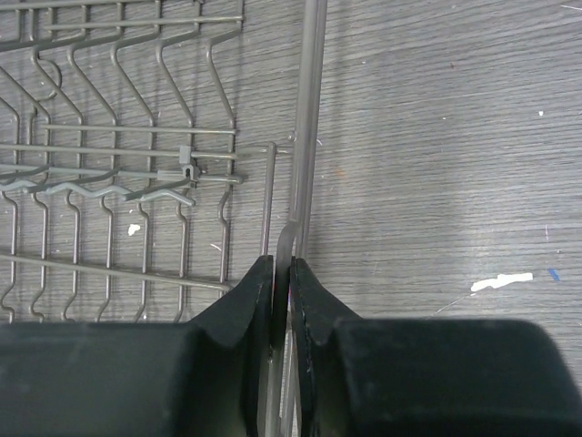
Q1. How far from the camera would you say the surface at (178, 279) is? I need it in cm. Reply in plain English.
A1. The surface at (178, 279) is at a depth of 24.2 centimeters.

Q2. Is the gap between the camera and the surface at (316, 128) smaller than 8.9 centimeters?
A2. no

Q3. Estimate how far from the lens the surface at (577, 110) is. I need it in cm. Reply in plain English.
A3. The surface at (577, 110) is at a depth of 18.1 centimeters.

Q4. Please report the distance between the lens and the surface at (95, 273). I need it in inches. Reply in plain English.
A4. The depth of the surface at (95, 273) is 10.3 inches.

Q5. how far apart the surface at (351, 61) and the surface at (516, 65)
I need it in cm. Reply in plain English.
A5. A straight line from the surface at (351, 61) to the surface at (516, 65) would be 8.7 centimeters long.

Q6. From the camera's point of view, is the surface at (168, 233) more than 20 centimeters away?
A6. yes

